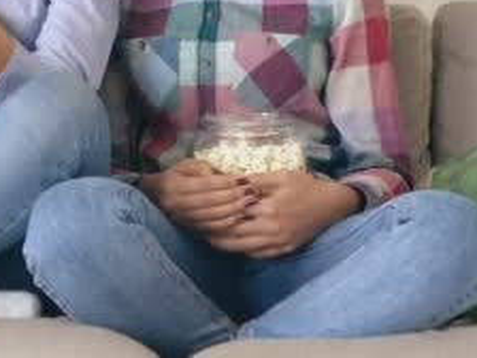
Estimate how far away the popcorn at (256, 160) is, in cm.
332.0
